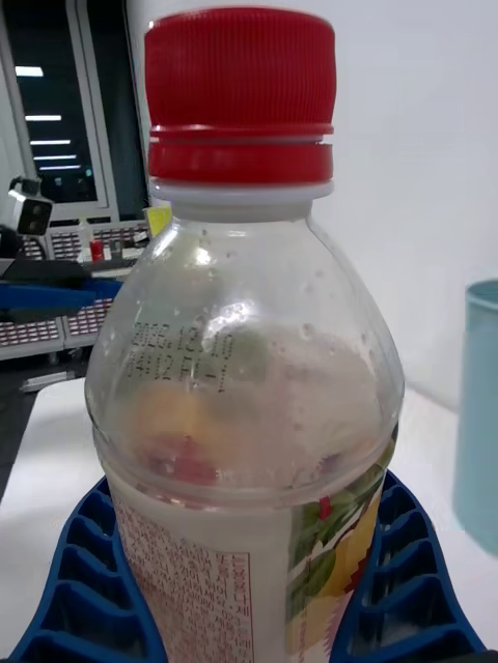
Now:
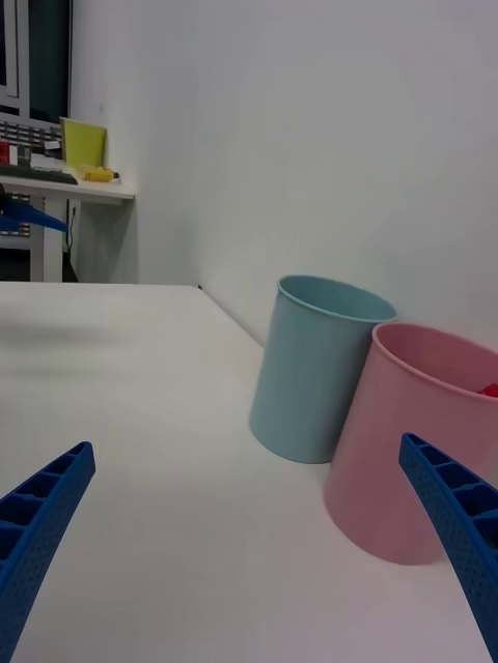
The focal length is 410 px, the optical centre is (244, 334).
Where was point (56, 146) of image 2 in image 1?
[143, 237]
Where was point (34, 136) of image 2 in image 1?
[125, 235]
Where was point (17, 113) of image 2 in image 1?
[109, 220]
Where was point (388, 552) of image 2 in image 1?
out of view
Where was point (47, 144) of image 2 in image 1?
[136, 237]
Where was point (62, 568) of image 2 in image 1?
out of view
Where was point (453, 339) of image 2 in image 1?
out of view
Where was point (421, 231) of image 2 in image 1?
out of view
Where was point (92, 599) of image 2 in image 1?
out of view
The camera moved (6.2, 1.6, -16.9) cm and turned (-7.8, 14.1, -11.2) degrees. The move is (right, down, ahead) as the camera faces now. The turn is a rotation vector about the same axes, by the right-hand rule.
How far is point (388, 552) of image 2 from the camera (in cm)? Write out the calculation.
Same point in image 1: out of view, so can't triangulate
Depth by eye ≈ 43.8 cm
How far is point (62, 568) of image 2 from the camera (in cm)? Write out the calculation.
Same point in image 1: out of view, so can't triangulate
Depth by eye ≈ 36.4 cm
